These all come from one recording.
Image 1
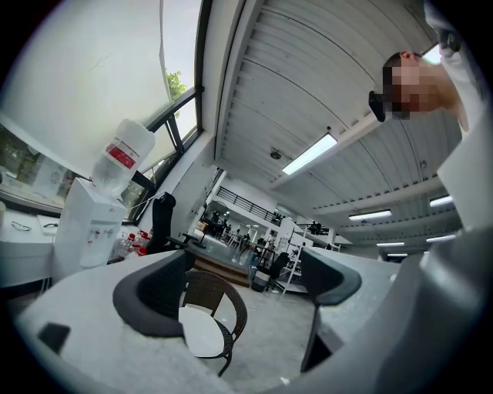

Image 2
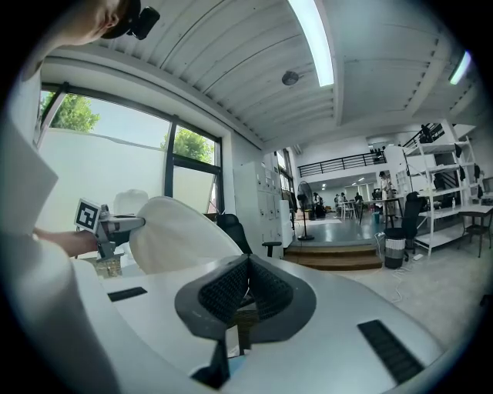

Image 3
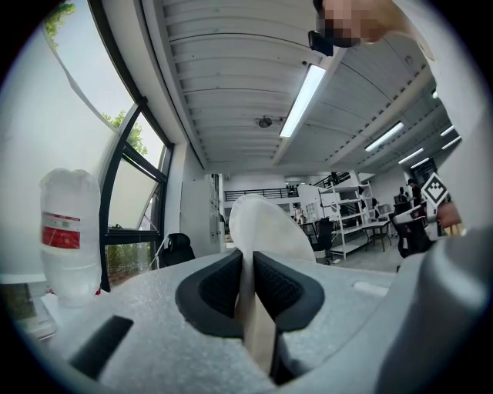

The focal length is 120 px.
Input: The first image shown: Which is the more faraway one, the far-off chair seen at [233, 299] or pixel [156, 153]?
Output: pixel [156, 153]
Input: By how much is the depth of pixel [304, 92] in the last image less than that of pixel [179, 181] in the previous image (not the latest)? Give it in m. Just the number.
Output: 0.44
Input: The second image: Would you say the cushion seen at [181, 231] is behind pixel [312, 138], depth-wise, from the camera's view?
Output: no
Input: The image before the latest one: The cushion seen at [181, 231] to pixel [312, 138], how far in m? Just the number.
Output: 3.05
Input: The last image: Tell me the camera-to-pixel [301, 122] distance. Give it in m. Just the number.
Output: 1.61
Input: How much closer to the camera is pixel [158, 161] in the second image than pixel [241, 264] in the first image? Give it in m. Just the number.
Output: 2.17
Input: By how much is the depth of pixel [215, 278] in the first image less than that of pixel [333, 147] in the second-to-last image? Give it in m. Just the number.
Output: 3.60
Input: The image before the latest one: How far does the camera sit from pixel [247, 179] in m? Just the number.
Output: 1.74
